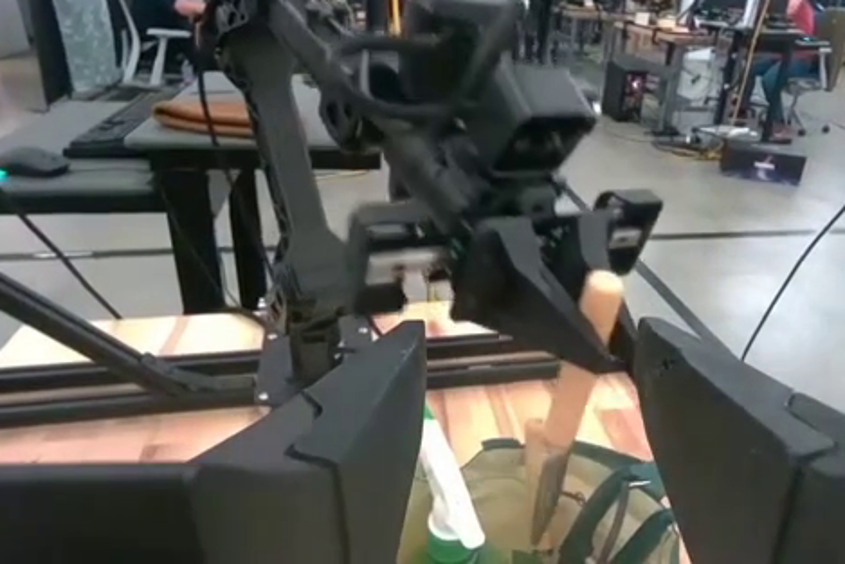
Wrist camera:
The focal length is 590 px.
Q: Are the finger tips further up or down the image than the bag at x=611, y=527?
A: up
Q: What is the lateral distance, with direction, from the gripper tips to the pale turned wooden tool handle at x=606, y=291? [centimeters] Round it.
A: 4 cm to the right
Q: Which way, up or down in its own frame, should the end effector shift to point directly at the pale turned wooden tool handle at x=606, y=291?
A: down
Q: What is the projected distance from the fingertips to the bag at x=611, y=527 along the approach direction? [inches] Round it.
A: 8 in
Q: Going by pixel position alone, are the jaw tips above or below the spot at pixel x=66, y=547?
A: above
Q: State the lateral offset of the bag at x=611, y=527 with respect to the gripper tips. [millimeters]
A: 74 mm to the right
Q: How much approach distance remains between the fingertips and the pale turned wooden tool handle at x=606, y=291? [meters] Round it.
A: 0.13 m
